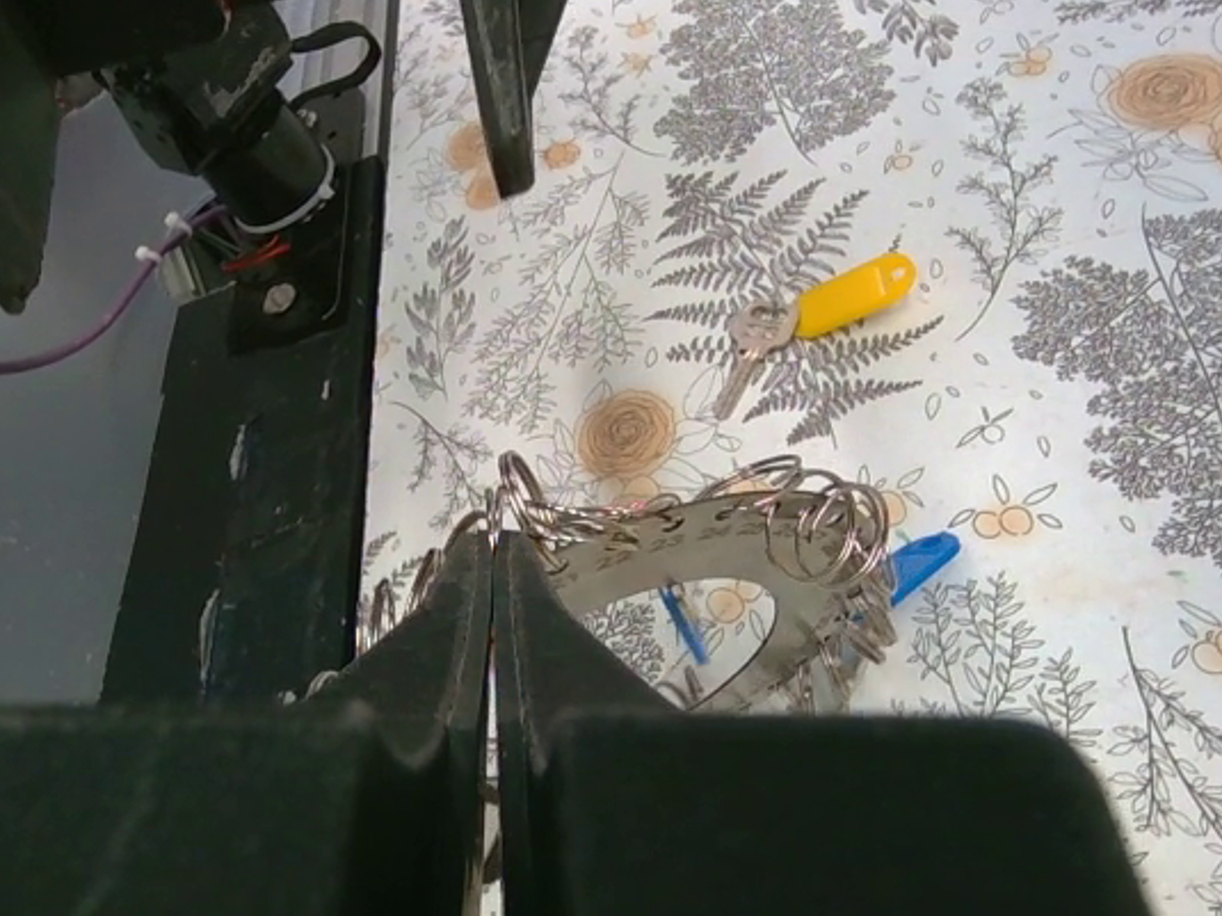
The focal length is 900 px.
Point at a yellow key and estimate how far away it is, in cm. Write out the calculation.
Location: (871, 288)
Edges: (797, 321), (915, 267)
Size in pixels = sqrt((915 - 797)^2 + (321 - 267)^2) = 130 px
Physical size ≈ 4.4 cm
Depth = focal length * physical size / size in pixels = 900 * 4.4 / 130 = 30.5 cm
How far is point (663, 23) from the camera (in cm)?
47.2
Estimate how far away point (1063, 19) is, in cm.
36.6
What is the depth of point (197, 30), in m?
0.195
